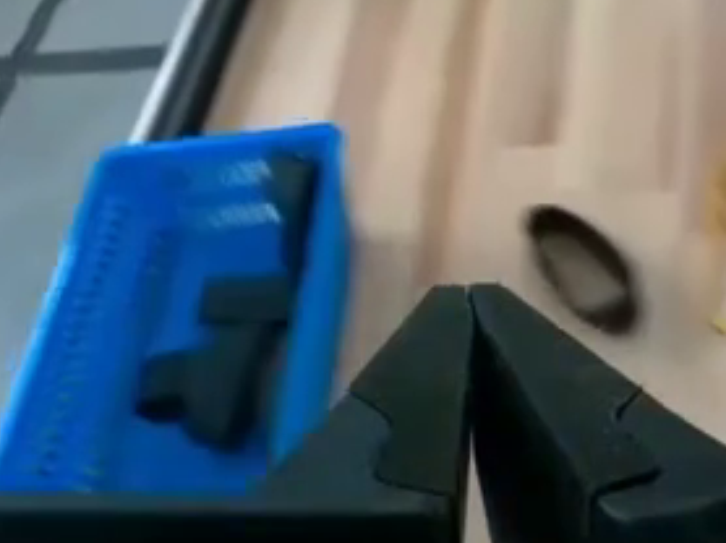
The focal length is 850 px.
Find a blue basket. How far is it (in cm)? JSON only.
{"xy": [173, 228], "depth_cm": 38.4}
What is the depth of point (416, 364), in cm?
8.0
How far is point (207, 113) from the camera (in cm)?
44.1
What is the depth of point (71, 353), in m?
0.328
